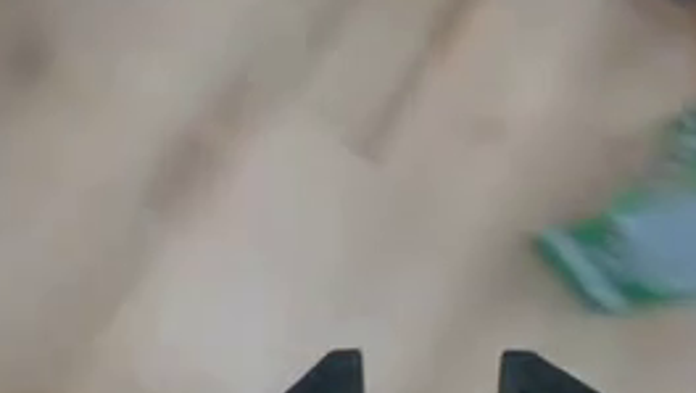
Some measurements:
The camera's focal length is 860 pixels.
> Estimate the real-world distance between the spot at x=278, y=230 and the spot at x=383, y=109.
6.6 centimetres
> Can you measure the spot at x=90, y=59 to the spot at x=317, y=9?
9.0 centimetres
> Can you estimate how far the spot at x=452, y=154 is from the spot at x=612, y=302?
8.6 centimetres
